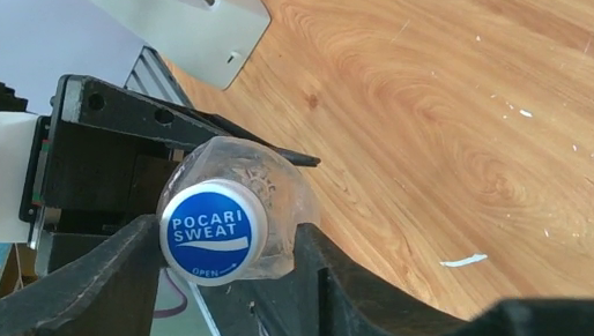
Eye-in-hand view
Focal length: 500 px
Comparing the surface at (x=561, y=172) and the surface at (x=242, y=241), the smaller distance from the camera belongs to the surface at (x=242, y=241).
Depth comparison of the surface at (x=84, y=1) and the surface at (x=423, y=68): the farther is the surface at (x=84, y=1).
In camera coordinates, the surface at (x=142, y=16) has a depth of 49 cm.
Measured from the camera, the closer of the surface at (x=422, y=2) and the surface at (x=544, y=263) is the surface at (x=544, y=263).
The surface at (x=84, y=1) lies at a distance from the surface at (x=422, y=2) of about 48 cm.
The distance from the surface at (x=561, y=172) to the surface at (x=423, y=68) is 13 cm.
